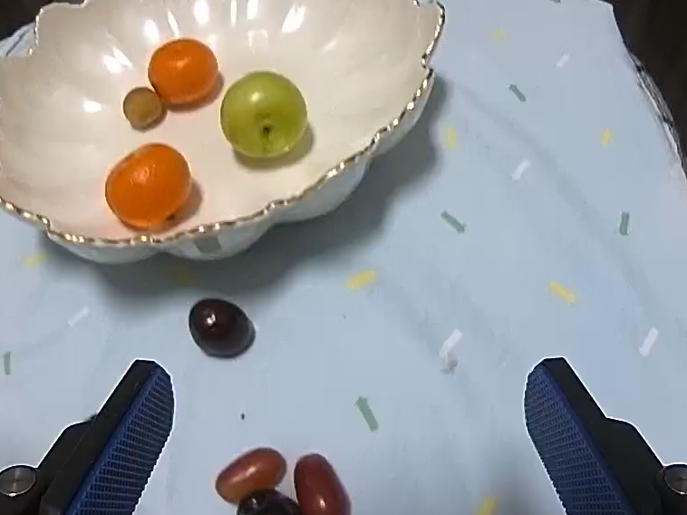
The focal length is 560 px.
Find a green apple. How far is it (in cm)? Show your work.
Pixel: (261, 112)
Edges: (263, 71), (263, 159)
Span in pixels = 159 - 71 = 88 px
True span: about 4.8 cm
Depth = focal length * true span / span in pixels = 560 * 4.8 / 88 = 30.5 cm
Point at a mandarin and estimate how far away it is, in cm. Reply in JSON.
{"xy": [150, 182], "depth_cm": 27.1}
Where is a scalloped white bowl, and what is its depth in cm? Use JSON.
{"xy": [342, 23], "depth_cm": 36.4}
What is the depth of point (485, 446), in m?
0.216
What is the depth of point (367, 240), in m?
0.286
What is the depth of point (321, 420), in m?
0.232
